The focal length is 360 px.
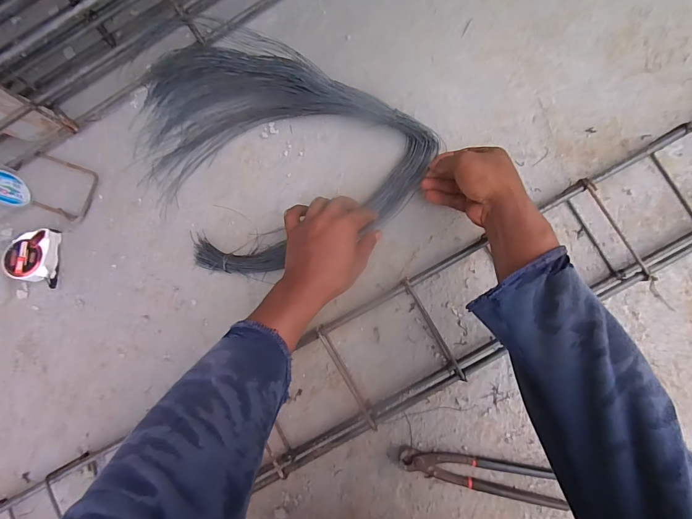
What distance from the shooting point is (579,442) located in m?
0.249

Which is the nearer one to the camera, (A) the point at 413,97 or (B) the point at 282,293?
(B) the point at 282,293

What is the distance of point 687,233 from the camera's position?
0.494m

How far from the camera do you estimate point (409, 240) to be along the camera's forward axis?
0.526 metres

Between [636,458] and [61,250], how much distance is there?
2.391 ft

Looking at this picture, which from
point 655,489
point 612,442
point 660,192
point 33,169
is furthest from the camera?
point 33,169

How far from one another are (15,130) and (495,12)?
0.784 meters

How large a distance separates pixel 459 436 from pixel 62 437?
0.583 m

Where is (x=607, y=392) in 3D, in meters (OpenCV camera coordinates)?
(0.189, 0.096, 0.260)

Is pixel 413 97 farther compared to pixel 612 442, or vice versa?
pixel 413 97

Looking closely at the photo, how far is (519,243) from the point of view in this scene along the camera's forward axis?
37.6 centimetres

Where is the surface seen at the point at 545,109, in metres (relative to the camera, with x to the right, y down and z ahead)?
(0.299, -0.226, 0.540)

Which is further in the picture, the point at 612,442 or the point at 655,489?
the point at 612,442

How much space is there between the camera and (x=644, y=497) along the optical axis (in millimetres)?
211

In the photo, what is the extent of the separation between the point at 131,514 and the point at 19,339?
1.614 feet

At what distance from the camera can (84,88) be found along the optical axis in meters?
0.595

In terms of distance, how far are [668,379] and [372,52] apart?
0.626 metres

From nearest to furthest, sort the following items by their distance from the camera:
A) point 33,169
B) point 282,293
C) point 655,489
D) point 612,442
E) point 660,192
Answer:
point 655,489
point 612,442
point 282,293
point 660,192
point 33,169

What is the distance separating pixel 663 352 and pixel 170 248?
715 millimetres

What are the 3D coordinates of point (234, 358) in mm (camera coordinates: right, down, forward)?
(-101, 89, 325)

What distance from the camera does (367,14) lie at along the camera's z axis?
57.9 centimetres

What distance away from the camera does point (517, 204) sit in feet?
1.249

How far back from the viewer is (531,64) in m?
0.552
